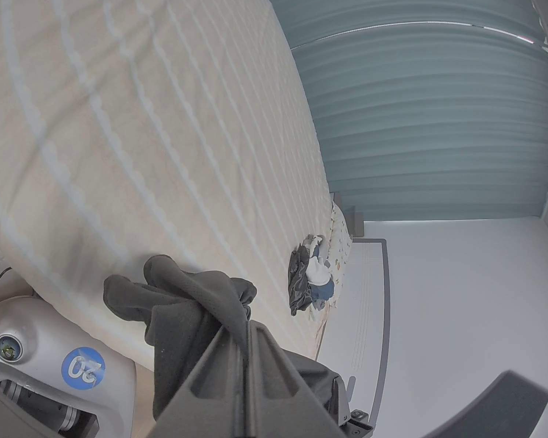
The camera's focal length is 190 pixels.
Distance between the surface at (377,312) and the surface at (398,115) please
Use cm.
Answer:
Approximately 145.4 cm
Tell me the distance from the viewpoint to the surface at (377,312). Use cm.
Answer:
Approximately 115.3 cm
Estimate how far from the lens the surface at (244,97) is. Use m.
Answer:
Approximately 0.450 m
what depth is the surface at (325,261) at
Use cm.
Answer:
Approximately 88.4 cm
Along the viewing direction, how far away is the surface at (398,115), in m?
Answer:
Approximately 1.271 m
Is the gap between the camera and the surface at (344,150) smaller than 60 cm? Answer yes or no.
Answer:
No
